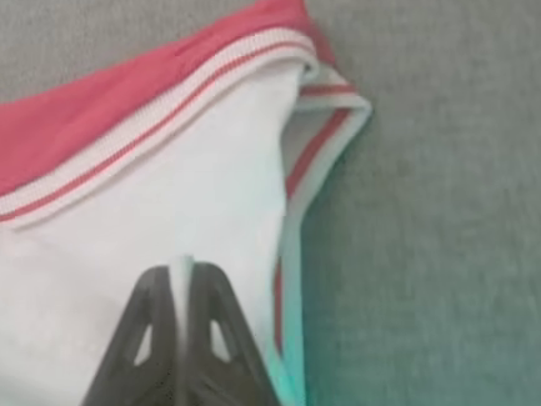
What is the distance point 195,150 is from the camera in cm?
14.4

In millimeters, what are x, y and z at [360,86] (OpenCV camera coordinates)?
(22, -29, 164)

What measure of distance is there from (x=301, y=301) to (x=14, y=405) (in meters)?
0.070

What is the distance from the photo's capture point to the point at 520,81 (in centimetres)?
15.2

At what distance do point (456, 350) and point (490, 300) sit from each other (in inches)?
0.48

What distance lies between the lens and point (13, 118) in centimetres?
17.9

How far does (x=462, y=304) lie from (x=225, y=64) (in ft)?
0.246

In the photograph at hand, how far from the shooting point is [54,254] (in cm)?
14.2

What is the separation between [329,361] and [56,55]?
147 millimetres

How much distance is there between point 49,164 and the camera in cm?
16.3

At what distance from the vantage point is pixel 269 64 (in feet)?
0.476

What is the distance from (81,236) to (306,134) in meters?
0.061

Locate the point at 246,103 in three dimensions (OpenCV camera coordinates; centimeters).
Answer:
(-0.6, -2.3, 14.2)

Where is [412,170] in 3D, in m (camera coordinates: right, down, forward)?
(0.032, -0.007, 0.149)

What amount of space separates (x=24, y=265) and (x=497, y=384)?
3.94 inches

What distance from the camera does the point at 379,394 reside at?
128 mm

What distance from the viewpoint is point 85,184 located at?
0.506 ft

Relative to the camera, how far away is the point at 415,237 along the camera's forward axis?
0.462 feet
